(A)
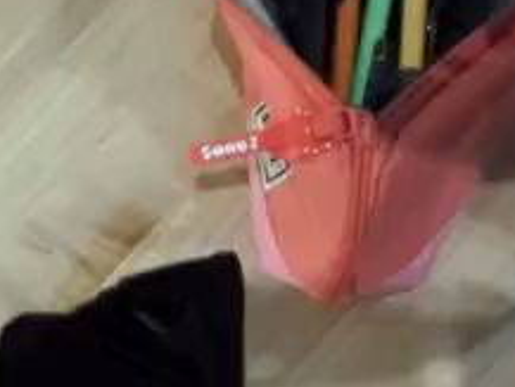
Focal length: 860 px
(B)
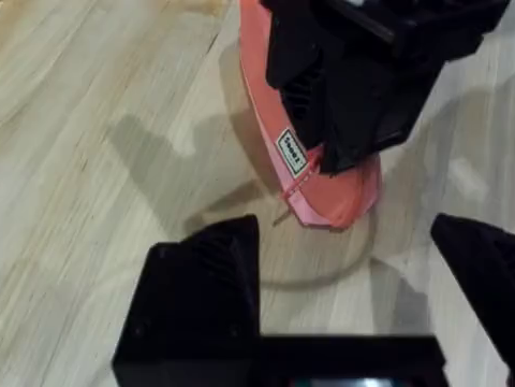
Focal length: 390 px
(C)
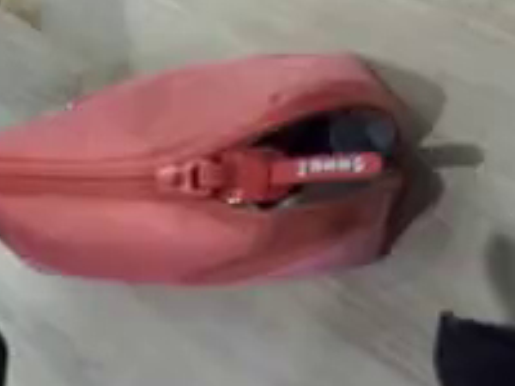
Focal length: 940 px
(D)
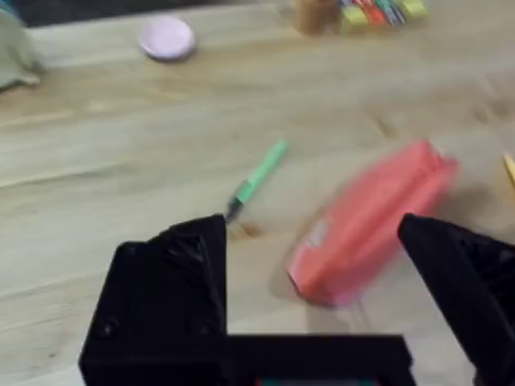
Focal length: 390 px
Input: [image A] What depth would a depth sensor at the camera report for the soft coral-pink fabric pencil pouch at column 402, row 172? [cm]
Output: 33.4
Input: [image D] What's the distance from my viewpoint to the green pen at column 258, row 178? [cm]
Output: 50.1
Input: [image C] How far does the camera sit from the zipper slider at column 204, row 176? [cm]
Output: 31.4
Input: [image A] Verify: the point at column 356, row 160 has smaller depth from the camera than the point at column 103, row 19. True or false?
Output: true
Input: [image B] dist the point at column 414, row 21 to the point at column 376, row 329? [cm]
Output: 22.7
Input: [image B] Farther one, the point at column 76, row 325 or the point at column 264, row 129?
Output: point at column 264, row 129
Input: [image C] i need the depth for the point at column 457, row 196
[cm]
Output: 35.1
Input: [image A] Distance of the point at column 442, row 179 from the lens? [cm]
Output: 36.5
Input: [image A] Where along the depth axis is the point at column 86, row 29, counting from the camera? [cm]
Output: 41.6
